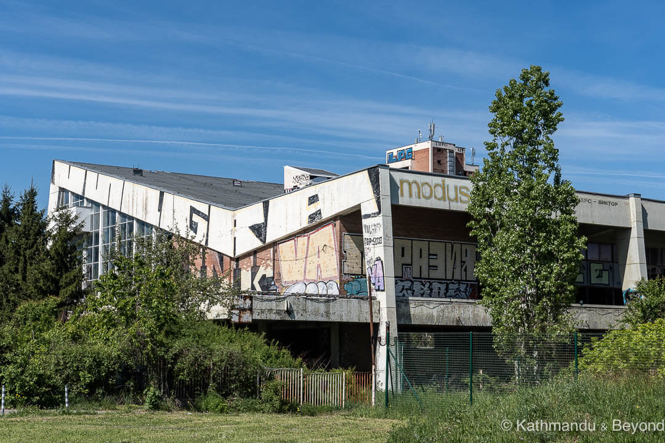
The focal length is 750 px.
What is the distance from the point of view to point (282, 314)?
30047 millimetres

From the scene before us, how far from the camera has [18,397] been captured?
22828 mm

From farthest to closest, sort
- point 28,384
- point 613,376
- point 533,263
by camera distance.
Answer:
point 533,263 → point 28,384 → point 613,376

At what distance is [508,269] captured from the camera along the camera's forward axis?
90.0 ft

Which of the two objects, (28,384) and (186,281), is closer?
(28,384)

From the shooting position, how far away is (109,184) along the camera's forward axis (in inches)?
1864

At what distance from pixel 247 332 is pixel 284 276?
8.49m

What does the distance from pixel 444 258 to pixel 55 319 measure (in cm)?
1849

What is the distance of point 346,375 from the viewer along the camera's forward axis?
26656mm

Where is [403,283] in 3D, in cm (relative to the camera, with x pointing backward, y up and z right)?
(-3528, -296, 334)

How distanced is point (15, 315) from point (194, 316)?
764 cm

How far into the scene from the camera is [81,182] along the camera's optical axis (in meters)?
50.4

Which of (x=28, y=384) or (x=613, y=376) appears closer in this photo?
(x=613, y=376)

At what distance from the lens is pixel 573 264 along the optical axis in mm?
27000

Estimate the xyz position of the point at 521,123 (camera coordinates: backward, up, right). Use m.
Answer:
(-27.53, 3.63, 6.97)

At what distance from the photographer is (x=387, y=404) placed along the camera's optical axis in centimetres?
2494

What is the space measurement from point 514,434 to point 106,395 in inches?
630

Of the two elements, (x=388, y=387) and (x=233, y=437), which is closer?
(x=233, y=437)

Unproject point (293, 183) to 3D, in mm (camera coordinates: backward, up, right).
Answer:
(-50281, 2555, -2638)

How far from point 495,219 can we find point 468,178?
4872 mm

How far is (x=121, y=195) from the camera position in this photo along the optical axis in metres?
46.3

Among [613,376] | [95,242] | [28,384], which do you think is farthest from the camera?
[95,242]

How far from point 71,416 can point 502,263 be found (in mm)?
15625
